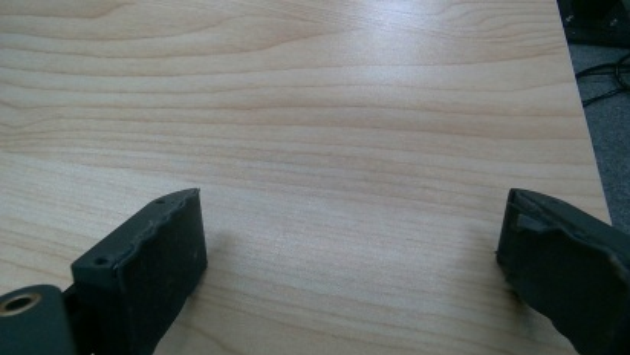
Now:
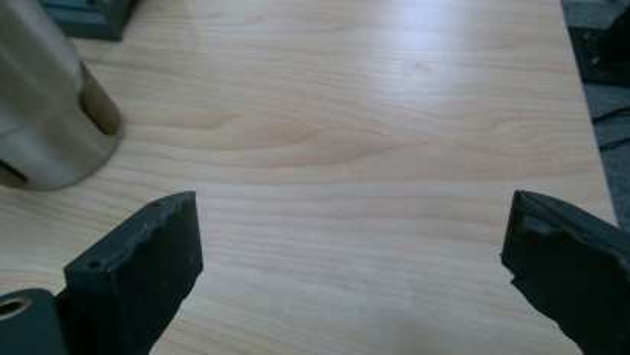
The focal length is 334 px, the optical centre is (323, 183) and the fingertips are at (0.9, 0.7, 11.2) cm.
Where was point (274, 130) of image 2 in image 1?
[173, 18]
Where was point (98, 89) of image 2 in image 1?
out of view
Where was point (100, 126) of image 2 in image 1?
out of view
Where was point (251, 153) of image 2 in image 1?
[142, 43]
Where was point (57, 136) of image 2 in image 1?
out of view
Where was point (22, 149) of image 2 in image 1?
out of view
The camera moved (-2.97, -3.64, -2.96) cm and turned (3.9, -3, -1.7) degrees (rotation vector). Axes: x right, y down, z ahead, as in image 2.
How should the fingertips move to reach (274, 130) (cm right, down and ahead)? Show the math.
Same point in image 1: (173, 18)
Lens distortion: small
With the camera's turn undone = (173, 18) rotated by (-3.9, 3, 1.7) degrees = (202, 45)
Shift in y = 45 - 130 = -85 px
Pixels from centre = 45 - 183 = -138 px
Depth = (focal length * move down - pixels from centre * move ahead) / shift = (334 * (-3.64) - (-138) * (-2.96)) / (-85) = (-1215.76 - 408.48) / (-85) = -1624.24 / (-85) = 19.1 cm
Right of the camera = (x - centre x) * depth / focal length = (274 - 323) * 19.1 / 334 = -2.8 cm
Down from the camera = (y - centre y) * depth / focal length = (130 - 183) * 19.1 / 334 = -3.0 cm
From the fingertips = (right, down, depth) - fingertips = (-2.8, -3.0, 19.1) - (0.9, 0.7, 11.2) = (-3.7, -3.7, 7.9) cm
Would the fingertips close on that exact spot? no
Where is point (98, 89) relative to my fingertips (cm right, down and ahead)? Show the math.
Same point in image 1: out of view, so can't triangulate
Depth ~ 16.9 cm
Right of the camera = (x - centre x) * depth / focal length = (98 - 323) * 16.9 / 334 = -11.4 cm
Down from the camera = (y - centre y) * depth / focal length = (89 - 183) * 16.9 / 334 = -4.8 cm
From the fingertips = (right, down, depth) - fingertips = (-11.4, -4.8, 16.9) - (0.9, 0.7, 11.2) = (-12.3, -5.5, 5.7) cm
Would the fingertips close on that exact spot? no
